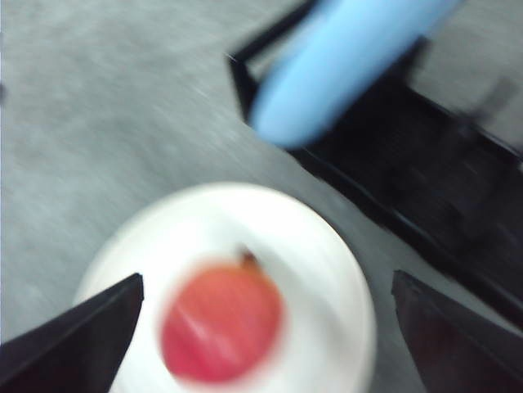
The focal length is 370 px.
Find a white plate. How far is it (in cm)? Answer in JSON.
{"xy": [325, 347], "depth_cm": 25.5}
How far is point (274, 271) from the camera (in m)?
0.283
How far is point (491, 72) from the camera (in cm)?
33.9
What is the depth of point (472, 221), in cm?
26.3
